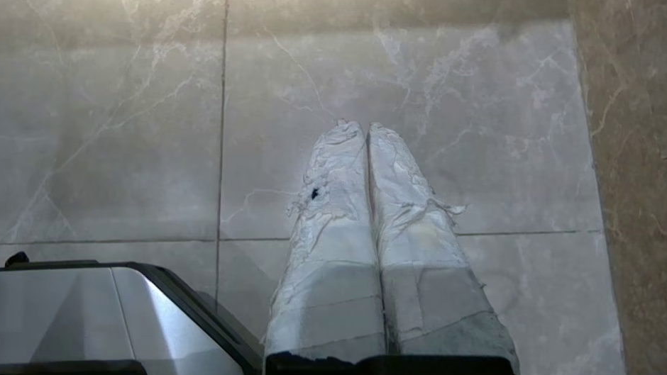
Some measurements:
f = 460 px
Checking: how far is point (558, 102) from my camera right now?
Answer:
The camera is separated from point (558, 102) by 69.8 cm.
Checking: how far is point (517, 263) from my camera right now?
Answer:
The camera is separated from point (517, 263) by 66.3 cm.
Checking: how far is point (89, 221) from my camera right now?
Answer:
The camera is separated from point (89, 221) by 70.4 cm.
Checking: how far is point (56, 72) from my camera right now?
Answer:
The camera is separated from point (56, 72) by 75.0 cm.
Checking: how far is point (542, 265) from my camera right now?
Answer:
The camera is separated from point (542, 265) by 66.0 cm.
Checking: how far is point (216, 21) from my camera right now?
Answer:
The camera is separated from point (216, 21) by 75.4 cm.
